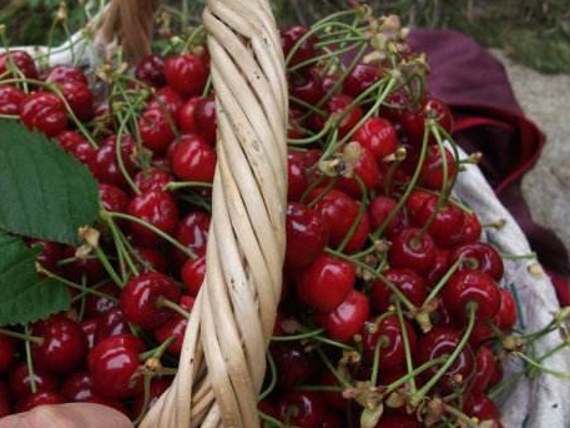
Operator: What's the z-distance of the red cherry located at 87,392 from the camera?
A) 21.1 cm
B) 41.4 cm
C) 10.7 cm
Robot: B) 41.4 cm
Operator: Quick one: depth of the spot at 13,154?
A) 21.1 cm
B) 42.6 cm
Robot: B) 42.6 cm
Operator: What's the distance to the dark red cherry located at 116,366 from the camera position?
A) 39.7 cm
B) 28.1 cm
C) 19.9 cm
Robot: A) 39.7 cm
Operator: From this vantage point, how far off is the spot at 242,357?
A) 15.4 cm
B) 33.7 cm
C) 74.1 cm
D) 7.0 cm
Robot: B) 33.7 cm
Operator: Find the depth of the spot at 450,313.
A) 199.0 cm
B) 42.6 cm
C) 430.0 cm
D) 92.1 cm
Robot: B) 42.6 cm
Operator: Please tell me the depth of the spot at 198,159 as seen from the camera.
A) 27.4 cm
B) 43.6 cm
C) 69.5 cm
Robot: B) 43.6 cm
